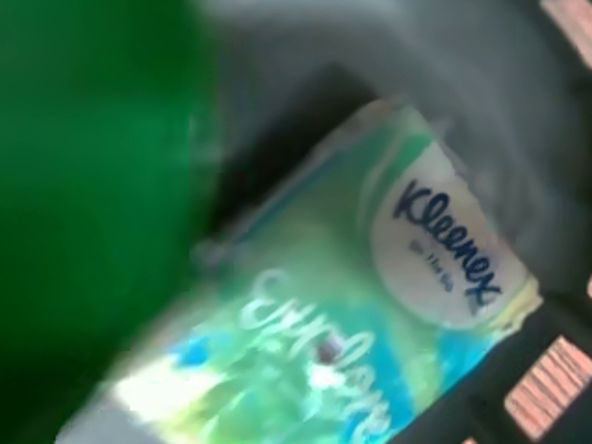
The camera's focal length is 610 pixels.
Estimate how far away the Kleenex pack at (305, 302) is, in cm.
12.1
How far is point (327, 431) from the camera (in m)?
0.115
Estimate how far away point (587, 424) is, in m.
0.117
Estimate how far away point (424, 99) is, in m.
0.138
